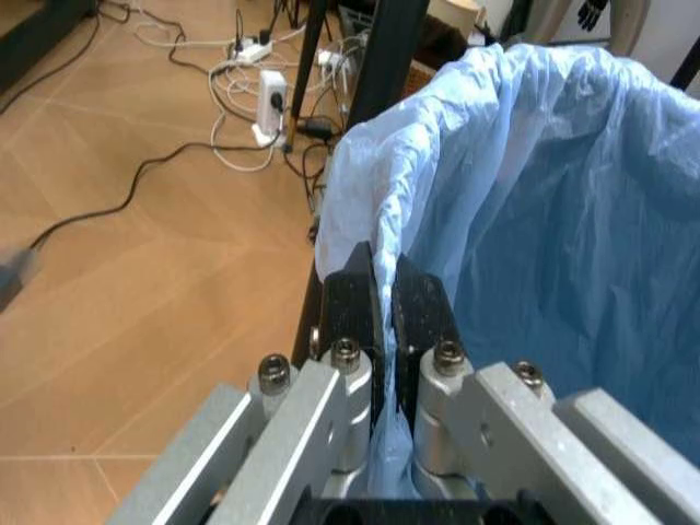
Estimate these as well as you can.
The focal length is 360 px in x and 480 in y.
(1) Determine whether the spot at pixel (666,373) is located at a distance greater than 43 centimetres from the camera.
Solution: no
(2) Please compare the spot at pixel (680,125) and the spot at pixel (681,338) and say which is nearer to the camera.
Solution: the spot at pixel (680,125)
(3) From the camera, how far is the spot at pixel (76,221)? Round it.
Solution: roughly 77 centimetres
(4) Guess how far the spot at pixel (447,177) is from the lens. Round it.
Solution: roughly 15 centimetres
